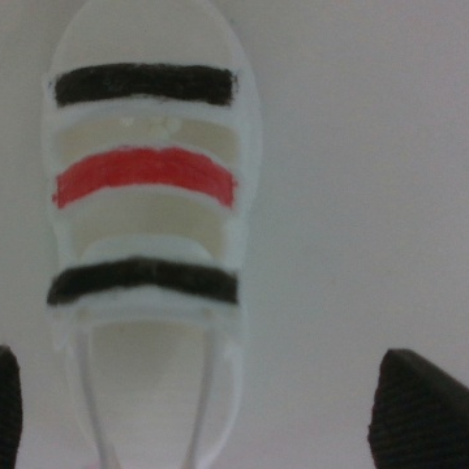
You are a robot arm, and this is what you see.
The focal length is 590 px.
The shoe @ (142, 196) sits 1.8 in from the gripper's fingertips.
